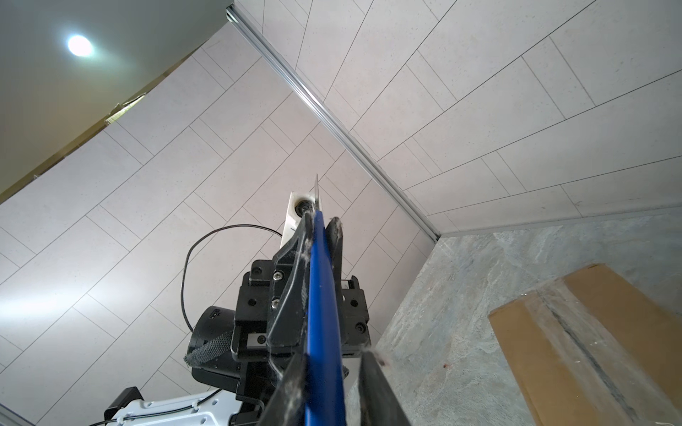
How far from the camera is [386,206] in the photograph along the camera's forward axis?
2.801 feet

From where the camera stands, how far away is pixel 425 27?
443 millimetres

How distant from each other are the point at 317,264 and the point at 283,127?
742 mm

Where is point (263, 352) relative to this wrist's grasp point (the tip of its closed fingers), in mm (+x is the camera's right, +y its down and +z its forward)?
(-48, 36, 87)

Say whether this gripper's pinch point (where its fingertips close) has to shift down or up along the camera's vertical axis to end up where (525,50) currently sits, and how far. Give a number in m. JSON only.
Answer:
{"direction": "up", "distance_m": 0.317}

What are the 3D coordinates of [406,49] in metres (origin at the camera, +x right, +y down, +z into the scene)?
(0.160, -0.348, 0.493)

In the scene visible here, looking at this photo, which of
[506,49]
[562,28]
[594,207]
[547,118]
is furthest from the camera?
[594,207]

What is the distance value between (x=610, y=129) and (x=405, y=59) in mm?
366

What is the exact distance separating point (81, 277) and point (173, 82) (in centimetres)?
54.8

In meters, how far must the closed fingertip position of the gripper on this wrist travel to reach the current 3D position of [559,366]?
0.267

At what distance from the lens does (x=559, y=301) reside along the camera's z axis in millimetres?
264

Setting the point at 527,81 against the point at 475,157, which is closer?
the point at 527,81

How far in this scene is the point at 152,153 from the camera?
2.189 feet

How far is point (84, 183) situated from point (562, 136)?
1067 millimetres

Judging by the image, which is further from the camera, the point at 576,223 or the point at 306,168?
the point at 306,168

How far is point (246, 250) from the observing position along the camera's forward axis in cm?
70.9

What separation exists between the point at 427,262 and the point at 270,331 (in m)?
0.728

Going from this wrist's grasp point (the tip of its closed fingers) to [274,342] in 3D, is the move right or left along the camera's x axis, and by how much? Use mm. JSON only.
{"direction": "left", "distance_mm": 35}

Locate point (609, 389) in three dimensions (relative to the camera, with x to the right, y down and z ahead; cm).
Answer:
(22.9, 12.0, 19.4)

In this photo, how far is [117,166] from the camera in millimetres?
641

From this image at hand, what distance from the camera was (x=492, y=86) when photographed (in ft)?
1.452

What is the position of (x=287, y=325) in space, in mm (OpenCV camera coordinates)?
(-27, 58, 158)

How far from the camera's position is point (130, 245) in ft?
2.069

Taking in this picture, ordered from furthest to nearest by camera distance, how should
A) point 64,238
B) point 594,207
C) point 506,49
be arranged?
point 64,238 > point 594,207 > point 506,49

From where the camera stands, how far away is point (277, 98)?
30.63 inches

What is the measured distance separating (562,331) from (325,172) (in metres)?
0.670

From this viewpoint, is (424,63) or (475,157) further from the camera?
(475,157)
